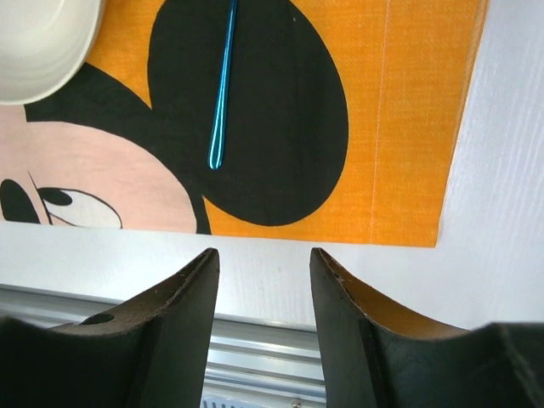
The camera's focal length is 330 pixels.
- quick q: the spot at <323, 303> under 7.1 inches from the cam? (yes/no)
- Yes.
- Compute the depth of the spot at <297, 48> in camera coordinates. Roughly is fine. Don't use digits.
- Eight inches.
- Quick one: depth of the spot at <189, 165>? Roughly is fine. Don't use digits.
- Ten inches.
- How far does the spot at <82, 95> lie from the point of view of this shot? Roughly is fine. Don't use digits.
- Nine inches.
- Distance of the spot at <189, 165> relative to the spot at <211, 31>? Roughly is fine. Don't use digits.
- Four inches.
